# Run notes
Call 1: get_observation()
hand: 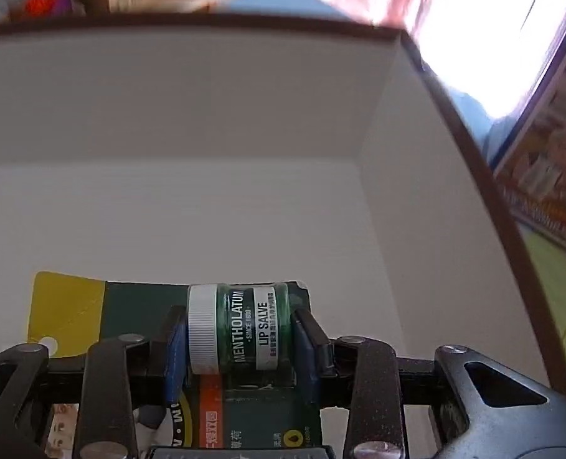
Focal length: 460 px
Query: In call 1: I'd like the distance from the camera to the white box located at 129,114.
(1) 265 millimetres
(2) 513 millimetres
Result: 1
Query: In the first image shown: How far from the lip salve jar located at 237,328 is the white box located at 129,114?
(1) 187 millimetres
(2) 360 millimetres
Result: 1
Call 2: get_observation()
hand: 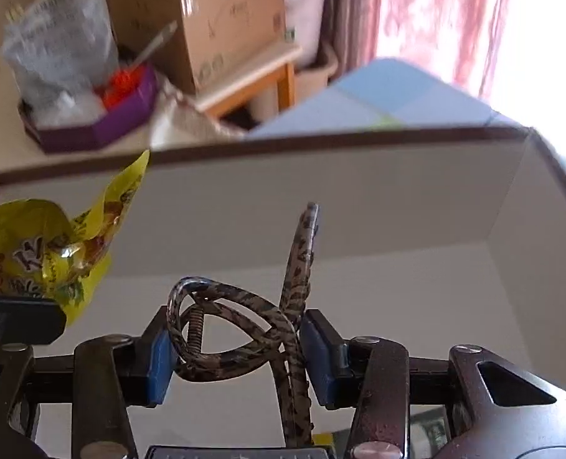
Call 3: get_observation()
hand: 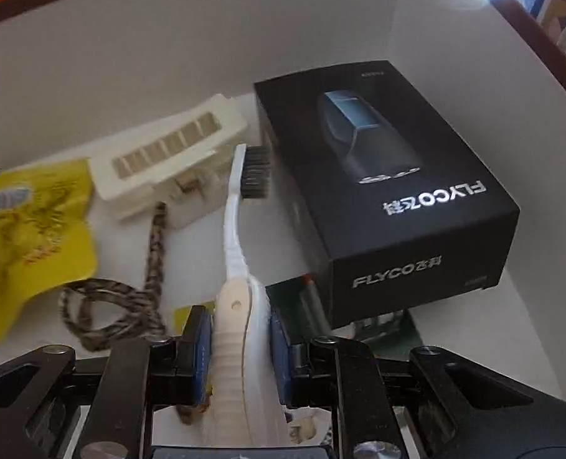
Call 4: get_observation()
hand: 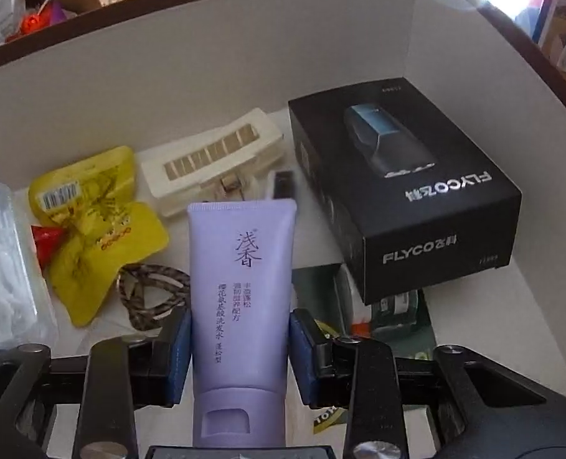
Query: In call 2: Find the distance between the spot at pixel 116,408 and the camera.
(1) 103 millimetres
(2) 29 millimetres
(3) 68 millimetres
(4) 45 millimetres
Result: 3
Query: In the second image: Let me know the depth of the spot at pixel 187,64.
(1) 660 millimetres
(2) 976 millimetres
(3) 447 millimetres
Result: 2
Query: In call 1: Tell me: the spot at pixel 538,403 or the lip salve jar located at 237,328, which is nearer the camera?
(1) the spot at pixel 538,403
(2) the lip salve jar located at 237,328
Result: 1
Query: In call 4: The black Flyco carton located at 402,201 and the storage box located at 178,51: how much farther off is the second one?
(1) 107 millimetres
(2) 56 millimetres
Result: 2
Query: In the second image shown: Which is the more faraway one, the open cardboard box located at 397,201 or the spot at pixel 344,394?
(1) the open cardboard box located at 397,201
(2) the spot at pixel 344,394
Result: 1
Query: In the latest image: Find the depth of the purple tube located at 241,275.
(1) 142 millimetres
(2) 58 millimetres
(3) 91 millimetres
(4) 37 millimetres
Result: 1
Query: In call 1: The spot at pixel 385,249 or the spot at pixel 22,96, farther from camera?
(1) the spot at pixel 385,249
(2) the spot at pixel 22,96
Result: 1
